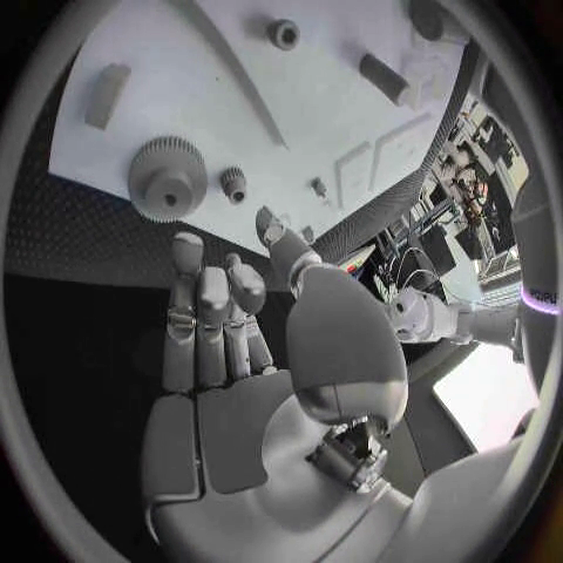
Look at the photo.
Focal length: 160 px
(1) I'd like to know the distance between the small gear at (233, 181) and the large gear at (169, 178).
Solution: 5.1 centimeters.
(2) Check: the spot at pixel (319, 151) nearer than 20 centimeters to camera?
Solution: Yes.
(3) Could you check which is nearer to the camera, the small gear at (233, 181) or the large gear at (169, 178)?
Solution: The large gear.
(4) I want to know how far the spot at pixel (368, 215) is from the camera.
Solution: 36.3 centimeters.
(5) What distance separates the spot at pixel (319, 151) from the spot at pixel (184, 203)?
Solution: 13.3 centimeters.
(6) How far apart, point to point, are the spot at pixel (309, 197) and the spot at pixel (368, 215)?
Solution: 25.9 centimeters.
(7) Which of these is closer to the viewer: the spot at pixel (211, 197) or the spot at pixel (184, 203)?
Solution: The spot at pixel (184, 203).
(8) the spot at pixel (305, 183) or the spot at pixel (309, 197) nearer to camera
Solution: The spot at pixel (305, 183).
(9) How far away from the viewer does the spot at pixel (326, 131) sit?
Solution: 11.8 centimeters.
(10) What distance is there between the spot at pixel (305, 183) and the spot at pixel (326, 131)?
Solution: 6.0 centimeters.
